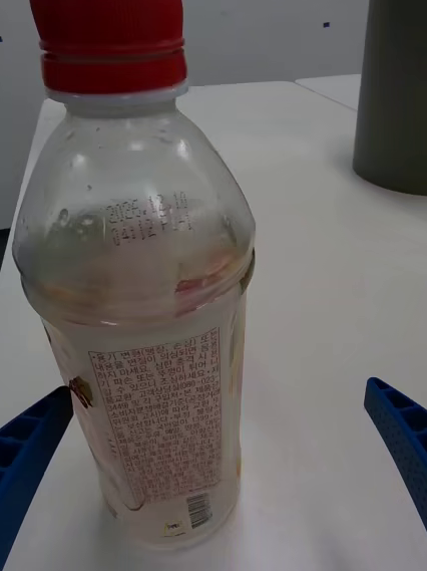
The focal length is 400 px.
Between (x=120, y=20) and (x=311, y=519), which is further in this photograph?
(x=311, y=519)

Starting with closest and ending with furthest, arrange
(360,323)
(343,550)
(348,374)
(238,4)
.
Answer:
(343,550)
(348,374)
(360,323)
(238,4)

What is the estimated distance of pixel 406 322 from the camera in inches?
11.43

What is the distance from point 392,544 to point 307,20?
5.976ft

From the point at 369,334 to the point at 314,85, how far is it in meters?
0.843

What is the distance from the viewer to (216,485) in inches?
5.76

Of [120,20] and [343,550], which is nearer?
[120,20]

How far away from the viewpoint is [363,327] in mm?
285

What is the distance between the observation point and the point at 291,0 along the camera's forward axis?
4.858 ft

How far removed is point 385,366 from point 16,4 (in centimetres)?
166.2

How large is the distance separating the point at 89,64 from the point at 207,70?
1.674 metres

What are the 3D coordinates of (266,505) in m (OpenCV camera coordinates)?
(0.025, 0.102, 0.183)

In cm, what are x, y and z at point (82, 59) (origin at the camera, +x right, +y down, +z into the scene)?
(-2.5, -4.4, 7.5)

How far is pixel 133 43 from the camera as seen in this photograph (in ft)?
0.243

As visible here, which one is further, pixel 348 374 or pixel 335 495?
pixel 348 374

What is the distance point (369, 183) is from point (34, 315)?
1.359 ft

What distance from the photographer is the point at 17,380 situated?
240 mm

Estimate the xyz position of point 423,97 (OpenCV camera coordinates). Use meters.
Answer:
(0.217, -0.194, 0.400)

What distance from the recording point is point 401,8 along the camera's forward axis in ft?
1.224

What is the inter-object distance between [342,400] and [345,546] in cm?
7.9

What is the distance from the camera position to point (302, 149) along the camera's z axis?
593mm

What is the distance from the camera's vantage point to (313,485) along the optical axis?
19.1 centimetres

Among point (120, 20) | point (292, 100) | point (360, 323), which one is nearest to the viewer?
point (120, 20)
